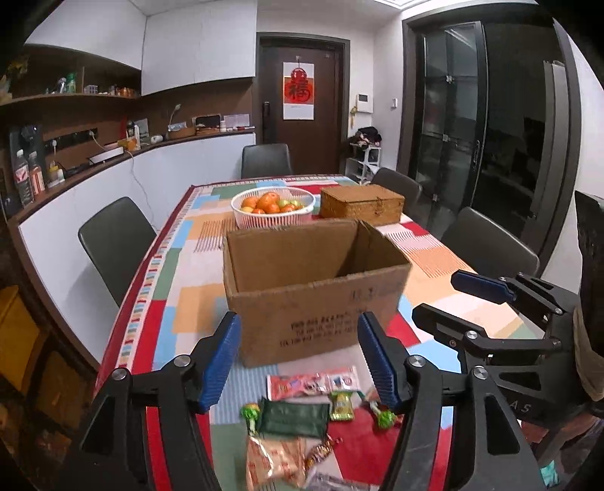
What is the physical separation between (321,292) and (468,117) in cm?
170.6

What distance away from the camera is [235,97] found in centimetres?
175.1

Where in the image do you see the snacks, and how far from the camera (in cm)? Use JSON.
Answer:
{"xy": [298, 415], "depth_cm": 24.4}

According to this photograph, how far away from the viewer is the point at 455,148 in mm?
1275

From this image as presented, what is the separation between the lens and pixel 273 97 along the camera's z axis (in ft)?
6.498

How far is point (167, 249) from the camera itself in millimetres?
564

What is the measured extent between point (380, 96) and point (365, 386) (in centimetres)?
251.9

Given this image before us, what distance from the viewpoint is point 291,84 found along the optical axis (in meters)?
1.933

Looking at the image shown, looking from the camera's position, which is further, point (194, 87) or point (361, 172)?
point (361, 172)

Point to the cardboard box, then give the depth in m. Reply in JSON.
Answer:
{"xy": [313, 286], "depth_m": 0.242}

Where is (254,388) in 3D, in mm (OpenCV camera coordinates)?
(-63, 182, 282)

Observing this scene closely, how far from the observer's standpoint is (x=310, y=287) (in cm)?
24.1

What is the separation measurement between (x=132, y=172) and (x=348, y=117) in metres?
2.080

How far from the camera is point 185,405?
57 mm

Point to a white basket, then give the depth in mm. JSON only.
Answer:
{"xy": [272, 211], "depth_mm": 621}

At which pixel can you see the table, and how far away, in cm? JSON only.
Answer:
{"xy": [181, 309], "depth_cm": 40.1}

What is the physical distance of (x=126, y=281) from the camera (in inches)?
26.36

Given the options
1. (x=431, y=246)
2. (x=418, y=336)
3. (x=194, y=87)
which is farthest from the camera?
(x=194, y=87)

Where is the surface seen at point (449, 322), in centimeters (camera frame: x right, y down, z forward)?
(8.8, 3.8, 11.2)

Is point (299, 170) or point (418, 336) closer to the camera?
point (418, 336)

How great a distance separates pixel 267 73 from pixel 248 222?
2.167m

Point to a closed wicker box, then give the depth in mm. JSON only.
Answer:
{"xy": [362, 206], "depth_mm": 645}
